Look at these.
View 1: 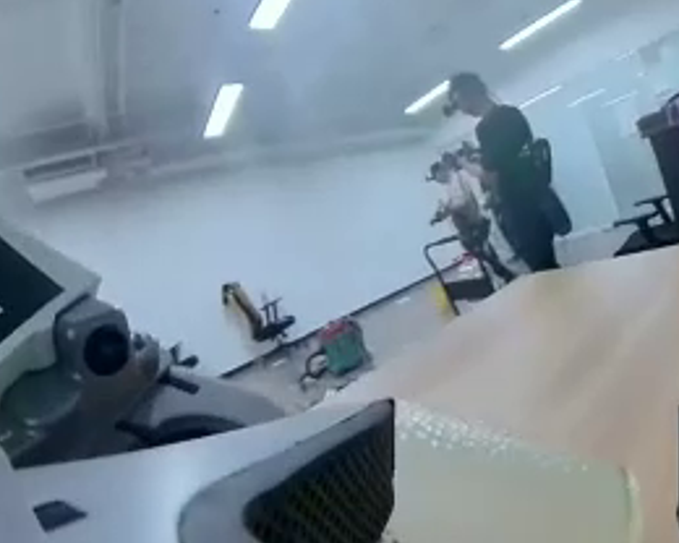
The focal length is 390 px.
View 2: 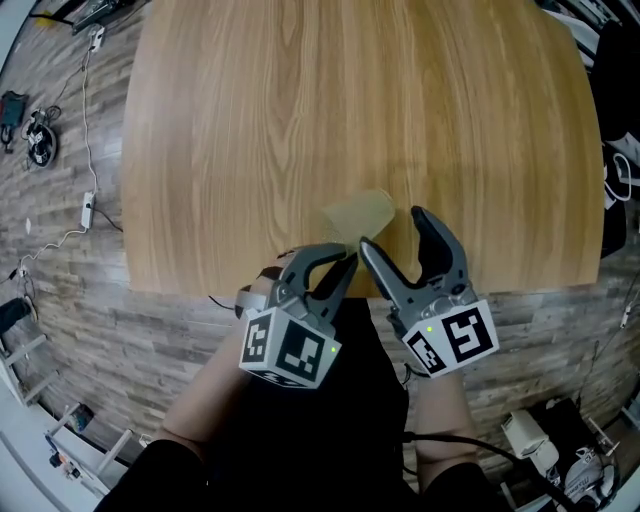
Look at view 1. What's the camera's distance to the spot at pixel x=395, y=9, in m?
3.96
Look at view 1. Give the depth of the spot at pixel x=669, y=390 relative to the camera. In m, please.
0.23
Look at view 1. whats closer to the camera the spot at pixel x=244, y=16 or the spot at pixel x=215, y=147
spot at pixel x=244, y=16
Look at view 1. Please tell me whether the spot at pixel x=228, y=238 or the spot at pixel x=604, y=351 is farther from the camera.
spot at pixel x=228, y=238
